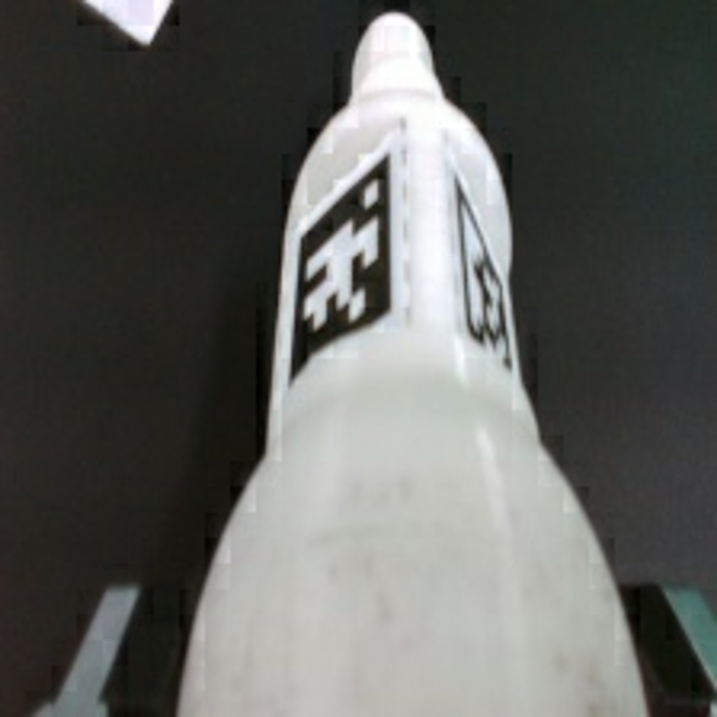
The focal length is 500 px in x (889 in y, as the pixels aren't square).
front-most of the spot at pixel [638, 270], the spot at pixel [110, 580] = spot at pixel [110, 580]
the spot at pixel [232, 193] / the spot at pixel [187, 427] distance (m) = 0.038
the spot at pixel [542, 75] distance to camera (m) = 0.164
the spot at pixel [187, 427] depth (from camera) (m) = 0.110
